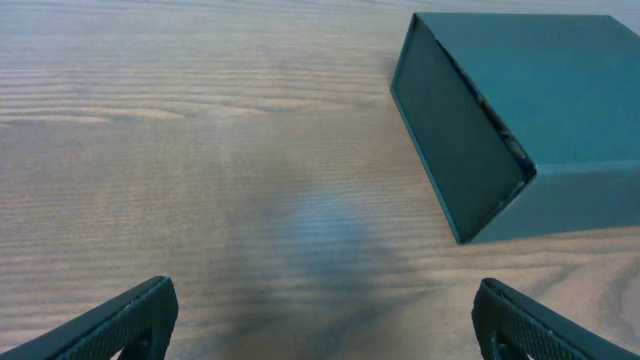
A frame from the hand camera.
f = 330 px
fingertip-to-box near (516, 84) displacement: Right 12.6 centimetres, up 3.6 centimetres, forward 14.5 centimetres.
